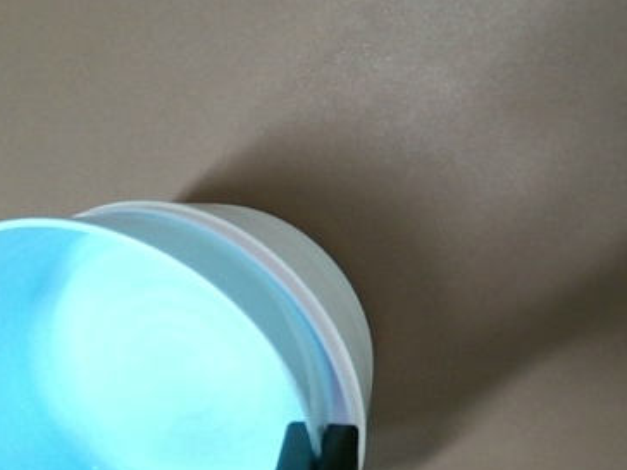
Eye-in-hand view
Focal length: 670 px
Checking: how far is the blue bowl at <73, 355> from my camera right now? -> About 21.5 cm from the camera.
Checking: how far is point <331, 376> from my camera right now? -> About 16.8 cm from the camera.
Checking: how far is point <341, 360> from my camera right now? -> About 17.2 cm from the camera.
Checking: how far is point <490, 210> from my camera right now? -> About 19.3 cm from the camera.
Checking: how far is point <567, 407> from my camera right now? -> About 19.9 cm from the camera.
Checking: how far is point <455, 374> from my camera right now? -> About 21.0 cm from the camera.
